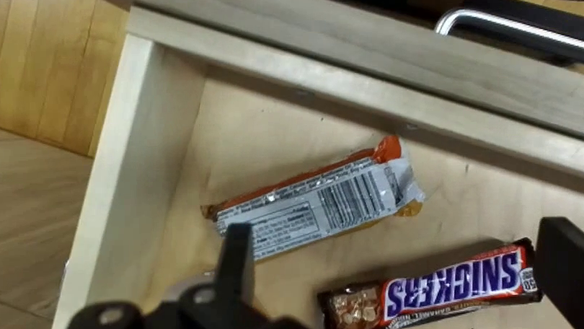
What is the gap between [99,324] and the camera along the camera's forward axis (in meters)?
0.104

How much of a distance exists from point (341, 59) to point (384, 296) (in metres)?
0.139

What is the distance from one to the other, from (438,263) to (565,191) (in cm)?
8.1

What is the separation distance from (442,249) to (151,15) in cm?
20.2

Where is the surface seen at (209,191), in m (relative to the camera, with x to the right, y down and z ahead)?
(-0.051, 0.017, 0.326)

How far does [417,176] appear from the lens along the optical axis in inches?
12.09

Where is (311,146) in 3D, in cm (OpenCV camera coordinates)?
(1.2, -1.0, 31.6)

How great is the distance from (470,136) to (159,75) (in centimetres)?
14.3

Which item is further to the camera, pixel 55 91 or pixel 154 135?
pixel 55 91

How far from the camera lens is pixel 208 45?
0.729 ft

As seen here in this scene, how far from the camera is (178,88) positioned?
283 mm

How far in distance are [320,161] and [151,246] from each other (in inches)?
4.42

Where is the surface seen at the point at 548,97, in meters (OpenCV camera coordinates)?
(0.093, -0.024, 0.192)

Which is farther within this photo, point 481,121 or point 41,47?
point 41,47

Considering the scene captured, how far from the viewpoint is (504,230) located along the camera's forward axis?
302 mm

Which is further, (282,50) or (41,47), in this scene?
(41,47)

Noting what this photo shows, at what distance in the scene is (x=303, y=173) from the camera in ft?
0.979

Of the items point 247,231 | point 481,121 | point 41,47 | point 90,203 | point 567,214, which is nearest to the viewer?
point 247,231

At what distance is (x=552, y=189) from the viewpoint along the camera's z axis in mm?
296

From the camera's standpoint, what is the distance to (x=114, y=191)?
240 millimetres

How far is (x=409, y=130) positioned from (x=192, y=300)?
21.0 centimetres

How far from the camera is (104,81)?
110.8 centimetres

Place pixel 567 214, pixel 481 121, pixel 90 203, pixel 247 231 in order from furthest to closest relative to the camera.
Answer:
1. pixel 567 214
2. pixel 90 203
3. pixel 481 121
4. pixel 247 231
